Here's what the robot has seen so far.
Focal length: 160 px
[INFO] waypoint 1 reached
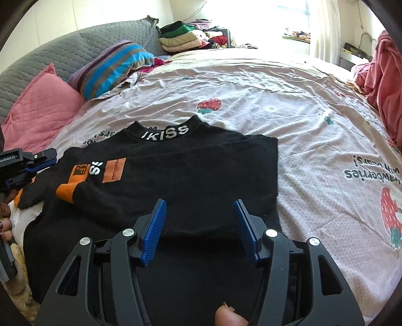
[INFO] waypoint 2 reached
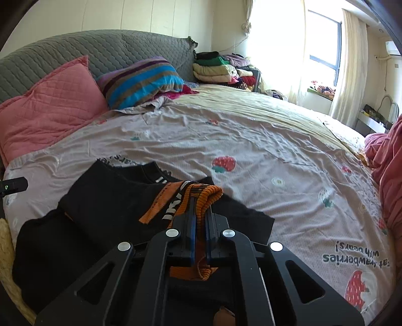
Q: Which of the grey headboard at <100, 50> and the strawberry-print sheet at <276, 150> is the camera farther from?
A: The grey headboard.
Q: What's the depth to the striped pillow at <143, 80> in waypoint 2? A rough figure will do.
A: Approximately 735 mm.
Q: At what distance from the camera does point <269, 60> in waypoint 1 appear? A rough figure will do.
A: Approximately 714 mm.
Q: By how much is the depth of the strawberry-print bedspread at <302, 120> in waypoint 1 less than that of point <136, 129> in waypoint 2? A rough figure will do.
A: 263 mm.
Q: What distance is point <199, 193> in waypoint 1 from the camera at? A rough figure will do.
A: Approximately 182 mm.
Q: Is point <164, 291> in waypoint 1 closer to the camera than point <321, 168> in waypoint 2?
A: Yes.
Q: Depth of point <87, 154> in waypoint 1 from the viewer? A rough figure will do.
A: Approximately 274 mm.
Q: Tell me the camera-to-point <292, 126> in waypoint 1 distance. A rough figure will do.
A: Approximately 252 mm.
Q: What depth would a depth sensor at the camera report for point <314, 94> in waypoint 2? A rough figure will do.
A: Approximately 1860 mm.
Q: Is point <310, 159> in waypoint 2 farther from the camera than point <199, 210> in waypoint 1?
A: Yes.
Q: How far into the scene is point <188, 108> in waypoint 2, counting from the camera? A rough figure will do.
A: Approximately 674 mm.
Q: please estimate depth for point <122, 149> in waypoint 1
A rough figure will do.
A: Approximately 268 mm.
